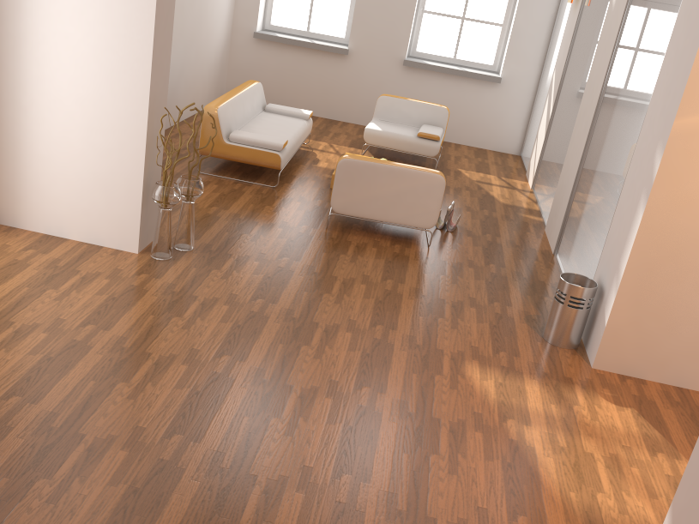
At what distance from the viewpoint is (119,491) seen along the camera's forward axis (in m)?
3.10

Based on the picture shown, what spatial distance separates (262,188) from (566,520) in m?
4.61

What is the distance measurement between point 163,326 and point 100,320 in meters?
0.36

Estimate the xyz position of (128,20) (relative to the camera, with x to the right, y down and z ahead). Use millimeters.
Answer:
(-1400, -1530, 4767)

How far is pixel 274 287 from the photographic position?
5206 millimetres

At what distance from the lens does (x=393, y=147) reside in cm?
896

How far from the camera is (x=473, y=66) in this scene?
34.9 feet

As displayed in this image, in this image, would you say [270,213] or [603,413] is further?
[270,213]

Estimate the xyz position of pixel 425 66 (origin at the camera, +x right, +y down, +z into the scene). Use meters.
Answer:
(1.03, -2.65, 10.33)

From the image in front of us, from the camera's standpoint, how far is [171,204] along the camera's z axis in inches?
203

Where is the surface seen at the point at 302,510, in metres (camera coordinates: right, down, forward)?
(-0.20, 1.04, 3.19)

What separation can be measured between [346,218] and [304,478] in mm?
3723

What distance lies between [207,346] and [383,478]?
136cm

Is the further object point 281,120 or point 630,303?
point 281,120

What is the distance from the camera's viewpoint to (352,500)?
10.9 feet

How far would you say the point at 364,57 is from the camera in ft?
34.3

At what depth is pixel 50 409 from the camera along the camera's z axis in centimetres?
352

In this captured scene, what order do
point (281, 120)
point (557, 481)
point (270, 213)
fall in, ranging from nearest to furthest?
1. point (557, 481)
2. point (270, 213)
3. point (281, 120)

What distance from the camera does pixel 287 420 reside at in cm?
378

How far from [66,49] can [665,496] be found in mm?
4368

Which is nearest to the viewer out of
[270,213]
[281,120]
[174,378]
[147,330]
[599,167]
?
[174,378]

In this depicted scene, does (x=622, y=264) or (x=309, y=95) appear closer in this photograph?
(x=622, y=264)

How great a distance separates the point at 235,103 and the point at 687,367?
4.93m
